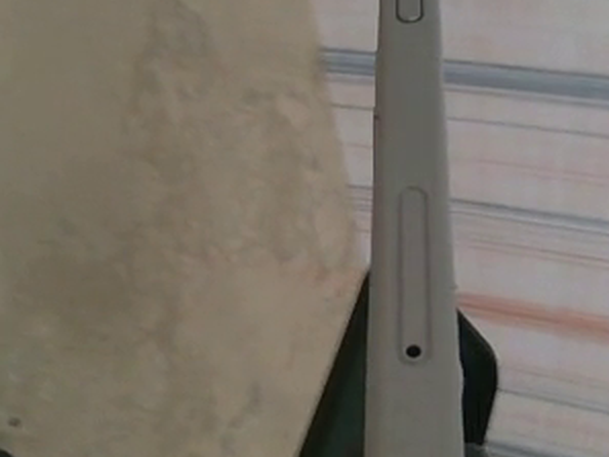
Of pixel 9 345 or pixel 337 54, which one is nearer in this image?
pixel 9 345

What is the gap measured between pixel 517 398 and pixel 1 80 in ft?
2.162

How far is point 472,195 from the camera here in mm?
612

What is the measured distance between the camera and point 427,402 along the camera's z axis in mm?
75

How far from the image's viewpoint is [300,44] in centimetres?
52.4

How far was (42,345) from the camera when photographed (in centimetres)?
34.4

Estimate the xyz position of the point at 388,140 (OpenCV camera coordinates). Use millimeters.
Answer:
(10, -10, 91)

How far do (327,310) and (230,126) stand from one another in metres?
0.241

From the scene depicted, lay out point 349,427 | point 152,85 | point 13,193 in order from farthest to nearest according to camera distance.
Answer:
point 152,85 > point 13,193 > point 349,427

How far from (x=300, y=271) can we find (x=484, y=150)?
0.161 m

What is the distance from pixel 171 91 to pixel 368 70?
0.647ft

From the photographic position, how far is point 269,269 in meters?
0.540

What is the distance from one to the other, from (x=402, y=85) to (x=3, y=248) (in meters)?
0.254

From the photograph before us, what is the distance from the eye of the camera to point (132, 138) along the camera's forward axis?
37.7 centimetres

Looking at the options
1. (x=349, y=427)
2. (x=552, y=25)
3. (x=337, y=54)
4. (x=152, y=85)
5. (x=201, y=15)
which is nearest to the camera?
(x=349, y=427)

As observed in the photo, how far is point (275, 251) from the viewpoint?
1.789 ft

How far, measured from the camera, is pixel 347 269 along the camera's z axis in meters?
0.688

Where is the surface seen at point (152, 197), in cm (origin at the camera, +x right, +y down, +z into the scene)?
(-7.3, -1.5, 40.0)

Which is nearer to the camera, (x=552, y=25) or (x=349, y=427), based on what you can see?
(x=349, y=427)

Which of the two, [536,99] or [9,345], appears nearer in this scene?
[9,345]

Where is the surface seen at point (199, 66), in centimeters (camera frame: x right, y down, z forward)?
(-5.3, -8.4, 41.9)

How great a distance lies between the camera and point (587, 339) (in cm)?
69.7

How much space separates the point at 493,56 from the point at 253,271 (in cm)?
20.7
